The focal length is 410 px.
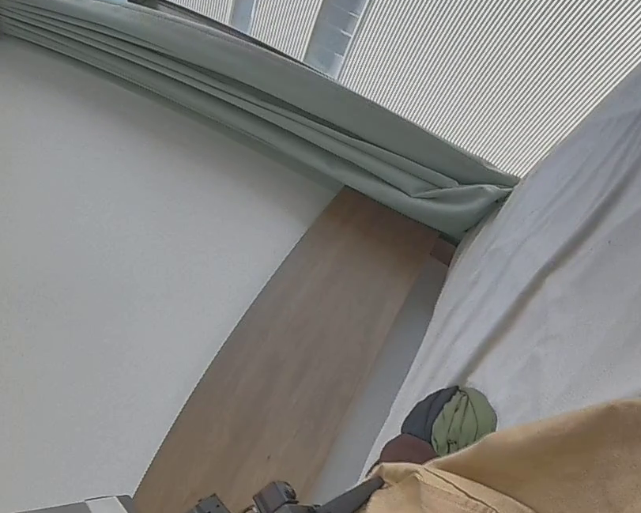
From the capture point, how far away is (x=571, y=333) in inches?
16.36

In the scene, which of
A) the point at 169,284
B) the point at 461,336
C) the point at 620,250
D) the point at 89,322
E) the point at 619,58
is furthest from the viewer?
the point at 169,284

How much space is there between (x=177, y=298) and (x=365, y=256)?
1.955 ft

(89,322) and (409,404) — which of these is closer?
(409,404)

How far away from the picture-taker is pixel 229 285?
130.6 cm

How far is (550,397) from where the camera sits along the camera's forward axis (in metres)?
0.374

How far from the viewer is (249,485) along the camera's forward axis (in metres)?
0.907

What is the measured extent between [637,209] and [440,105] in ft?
3.075

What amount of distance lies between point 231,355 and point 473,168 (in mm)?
906

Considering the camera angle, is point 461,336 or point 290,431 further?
point 290,431

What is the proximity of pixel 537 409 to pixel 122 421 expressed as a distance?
100.8cm

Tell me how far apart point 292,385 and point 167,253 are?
58.8 centimetres

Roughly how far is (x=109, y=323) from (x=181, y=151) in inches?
28.18

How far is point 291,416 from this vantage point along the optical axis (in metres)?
1.029

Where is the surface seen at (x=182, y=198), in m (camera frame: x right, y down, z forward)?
(-0.468, -0.206, 1.478)

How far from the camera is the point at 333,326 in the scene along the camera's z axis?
3.972 ft

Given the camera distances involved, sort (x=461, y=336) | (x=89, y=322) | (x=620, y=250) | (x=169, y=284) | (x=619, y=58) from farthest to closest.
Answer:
(x=169, y=284)
(x=89, y=322)
(x=619, y=58)
(x=461, y=336)
(x=620, y=250)

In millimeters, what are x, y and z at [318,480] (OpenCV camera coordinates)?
(-30, 544, 933)

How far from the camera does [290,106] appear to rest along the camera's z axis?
4.655 feet

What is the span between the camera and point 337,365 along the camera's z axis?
3.730ft

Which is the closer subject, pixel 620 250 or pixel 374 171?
pixel 620 250

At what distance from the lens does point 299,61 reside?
4.720 ft

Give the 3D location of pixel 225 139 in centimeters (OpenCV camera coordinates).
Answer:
(-37.3, -45.6, 169.2)
